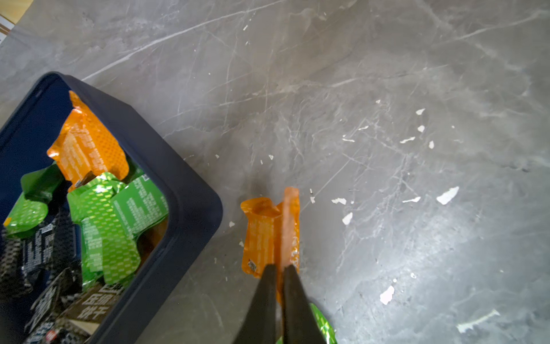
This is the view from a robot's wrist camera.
If the orange packet at column 86, row 152 must leave the photo by the nearest side, which way does it travel, left or right?
1. left 2. right
1
From the wrist camera's view, which side of the orange packet at column 86, row 152 faces away from the gripper: left or right?
1. right 2. left
2
To centre the green packet at column 140, row 204 in view, should the wrist camera pan left or right?
1. right 2. left
2
